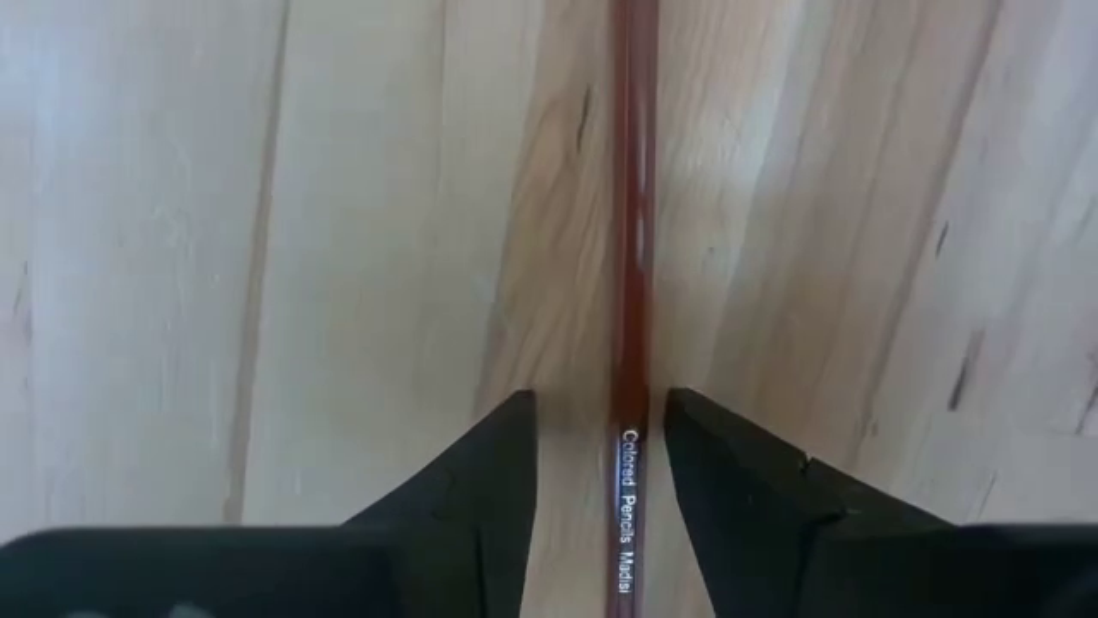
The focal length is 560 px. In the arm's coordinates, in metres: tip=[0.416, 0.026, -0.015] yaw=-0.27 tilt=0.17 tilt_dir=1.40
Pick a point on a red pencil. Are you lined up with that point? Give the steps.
Red pencil: pixel (630, 258)
Where the gripper would land: (603, 405)
Error right in the picture: about 0.003 m
Error up in the picture: about 0.029 m
Picture right, in the arm's axes = (cos(yaw), sin(yaw)) = (cos(-0.27), sin(-0.27)) = (0.964, -0.267)
Picture up, in the arm's axes = (-sin(yaw), cos(yaw)) = (0.267, 0.964)
Move = error right * picture right + error up * picture up = 0.003 * (0.964, -0.267) + 0.029 * (0.267, 0.964) = (0.011, 0.027) m
Goal = tip + move = (0.416, 0.026) + (0.011, 0.027) = (0.427, 0.053) m
Distance to move = sqrt(0.011^2 + 0.027^2) = 0.029 m
Lined up (within 0.02 m)? 0.029 >= 0.02, so no
